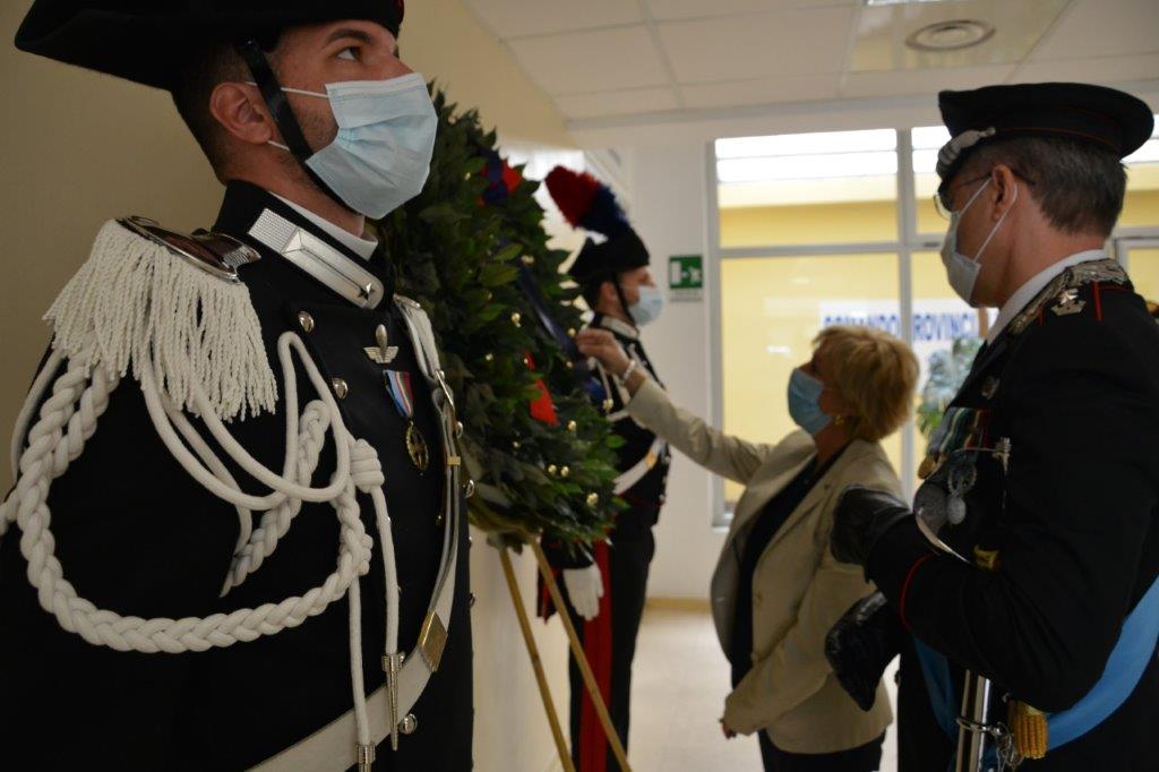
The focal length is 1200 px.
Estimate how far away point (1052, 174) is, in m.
1.28
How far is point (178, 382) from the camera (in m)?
0.88
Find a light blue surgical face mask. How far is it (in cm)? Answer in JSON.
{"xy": [377, 142], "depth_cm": 107.3}
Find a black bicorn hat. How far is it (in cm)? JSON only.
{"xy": [595, 220], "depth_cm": 270.9}
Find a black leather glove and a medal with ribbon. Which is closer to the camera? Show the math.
Black leather glove: pixel (865, 646), depth ≈ 143.9 cm
Medal with ribbon: pixel (408, 414), depth ≈ 109.0 cm
Depths: 109.0 < 143.9
Closer to the camera: medal with ribbon
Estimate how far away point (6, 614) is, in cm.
85.5
